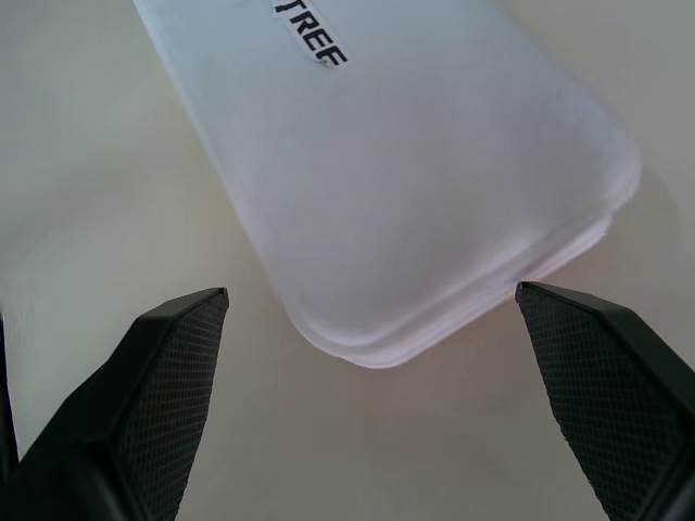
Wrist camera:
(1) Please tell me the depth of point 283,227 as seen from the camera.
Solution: 10.3 centimeters
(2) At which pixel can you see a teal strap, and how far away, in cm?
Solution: Not in this picture
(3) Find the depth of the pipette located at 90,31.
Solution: No pipette in view
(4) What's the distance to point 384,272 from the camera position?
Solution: 9.5 centimeters
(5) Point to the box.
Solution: 413,162
